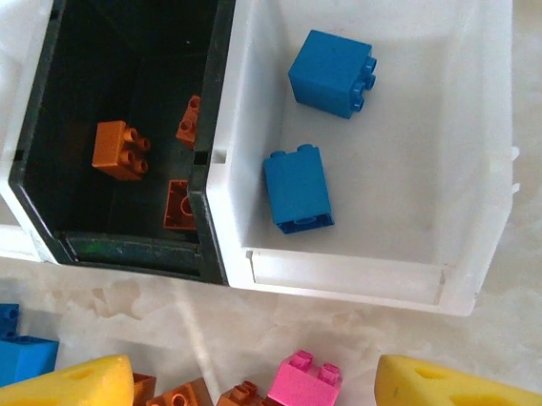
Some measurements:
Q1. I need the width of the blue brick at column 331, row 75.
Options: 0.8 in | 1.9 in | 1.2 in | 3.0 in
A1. 1.9 in

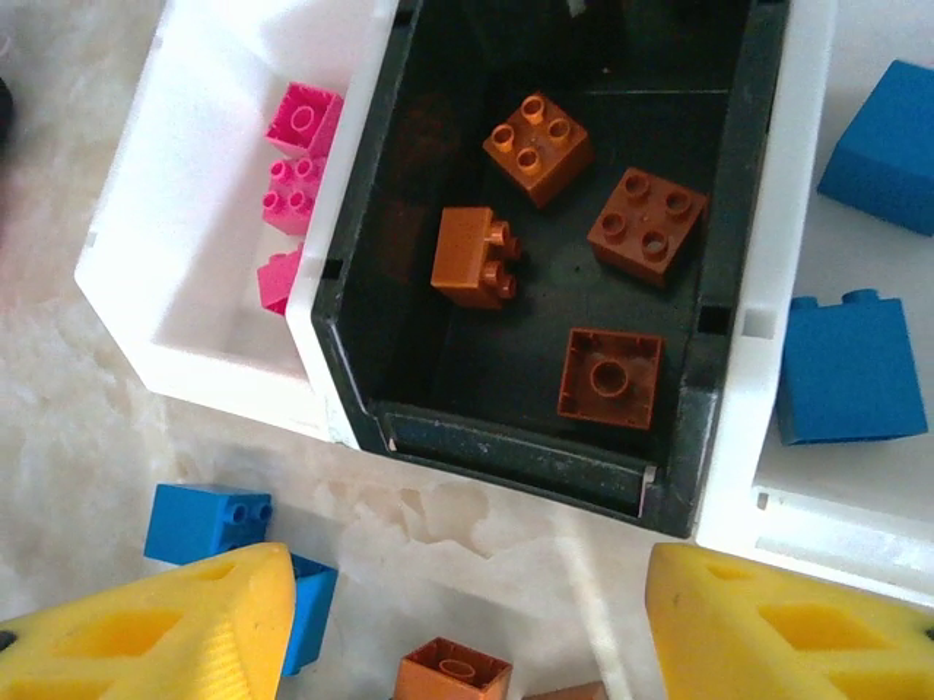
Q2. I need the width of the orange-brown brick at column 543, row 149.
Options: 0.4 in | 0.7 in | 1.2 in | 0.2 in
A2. 1.2 in

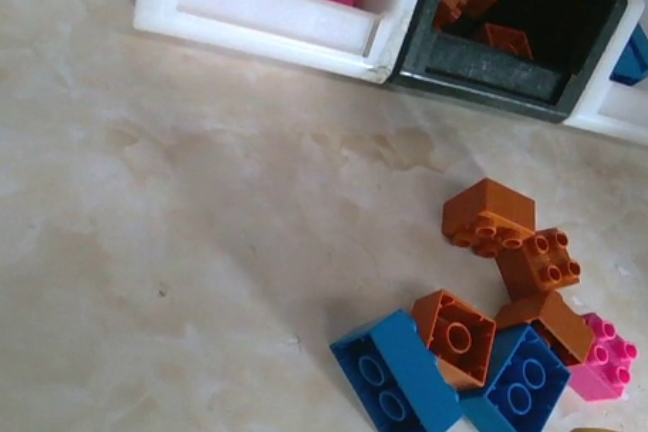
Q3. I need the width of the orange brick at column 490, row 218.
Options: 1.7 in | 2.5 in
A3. 1.7 in

